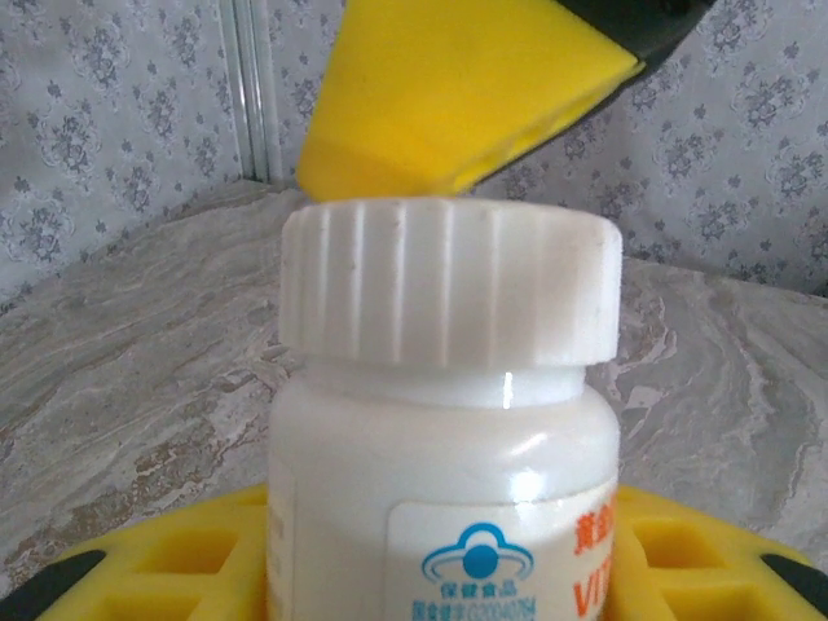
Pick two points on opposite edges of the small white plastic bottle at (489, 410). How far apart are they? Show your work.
True span ≈ 3.7 cm
Opposite edges: (274, 408), (611, 412)
Span in pixels = √((611 - 274)² + (412 - 408)²) = 337 px
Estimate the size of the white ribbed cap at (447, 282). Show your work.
True span ≈ 3.6 cm
Opposite edges: (282, 274), (618, 291)
Span in pixels = √((618 - 282)² + (291 - 274)²) = 336 px
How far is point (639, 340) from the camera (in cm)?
43.6
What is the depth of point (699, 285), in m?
0.521
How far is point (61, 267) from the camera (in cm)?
47.4
